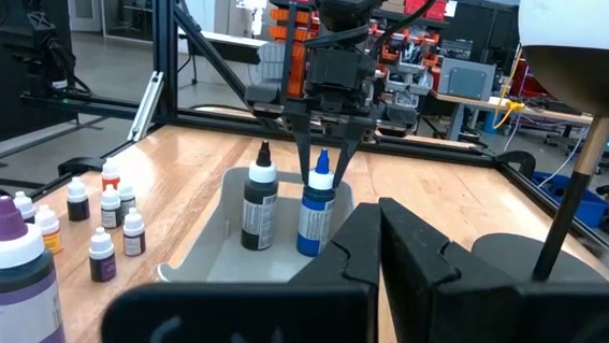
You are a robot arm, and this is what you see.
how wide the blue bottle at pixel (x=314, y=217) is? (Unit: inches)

1.3 inches

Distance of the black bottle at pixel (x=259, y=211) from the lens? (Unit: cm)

35.8 centimeters

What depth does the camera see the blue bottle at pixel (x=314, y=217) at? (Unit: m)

0.366 meters

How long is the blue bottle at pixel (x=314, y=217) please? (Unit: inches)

4.6 inches

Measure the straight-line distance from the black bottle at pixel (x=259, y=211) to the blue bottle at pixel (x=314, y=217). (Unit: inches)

2.2 inches

